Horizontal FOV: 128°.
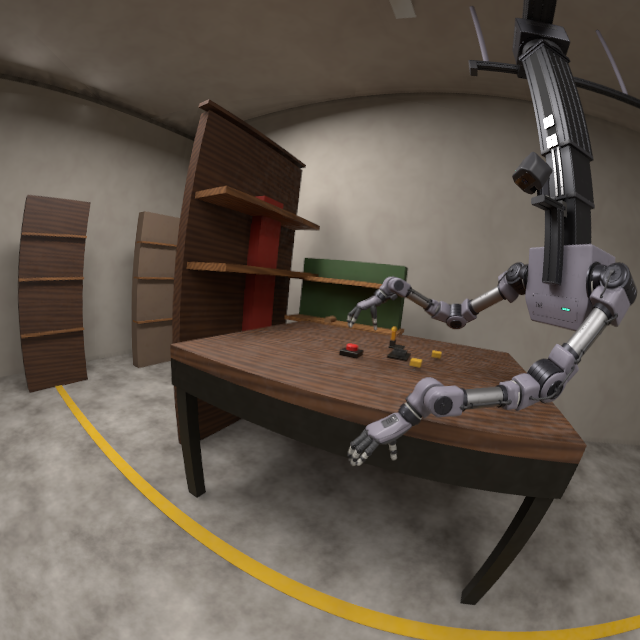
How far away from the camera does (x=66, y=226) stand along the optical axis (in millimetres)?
1831

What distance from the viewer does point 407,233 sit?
8.241 feet

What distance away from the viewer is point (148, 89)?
2173mm

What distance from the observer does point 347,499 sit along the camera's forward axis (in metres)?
1.40

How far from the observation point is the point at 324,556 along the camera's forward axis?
98.2 centimetres

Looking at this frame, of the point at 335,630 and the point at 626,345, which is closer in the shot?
the point at 335,630

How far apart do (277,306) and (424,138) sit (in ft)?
7.19

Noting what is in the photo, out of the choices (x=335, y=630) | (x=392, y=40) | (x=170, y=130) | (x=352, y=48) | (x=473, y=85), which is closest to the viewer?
(x=335, y=630)

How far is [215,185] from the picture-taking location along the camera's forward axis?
1.58 meters

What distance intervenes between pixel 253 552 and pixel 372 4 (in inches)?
135.24

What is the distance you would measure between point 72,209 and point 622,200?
526.2 cm

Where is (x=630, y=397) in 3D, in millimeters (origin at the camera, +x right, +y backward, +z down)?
(3097, -1562, 773)

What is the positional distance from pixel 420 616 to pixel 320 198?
3326mm

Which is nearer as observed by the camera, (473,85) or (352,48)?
(352,48)

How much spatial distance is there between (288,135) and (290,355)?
296.0 cm

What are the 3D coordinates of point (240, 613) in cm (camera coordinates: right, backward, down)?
(-29.3, -62.8, 108.2)

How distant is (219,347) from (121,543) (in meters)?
1.07

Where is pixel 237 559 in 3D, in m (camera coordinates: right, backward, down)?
(-0.354, -0.893, 1.028)

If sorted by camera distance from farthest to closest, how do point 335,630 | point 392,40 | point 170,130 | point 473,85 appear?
point 170,130
point 473,85
point 392,40
point 335,630

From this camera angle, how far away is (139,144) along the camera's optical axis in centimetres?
276.2

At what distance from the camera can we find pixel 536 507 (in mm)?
562

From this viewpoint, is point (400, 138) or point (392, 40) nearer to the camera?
point (392, 40)

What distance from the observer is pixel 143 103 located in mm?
2447
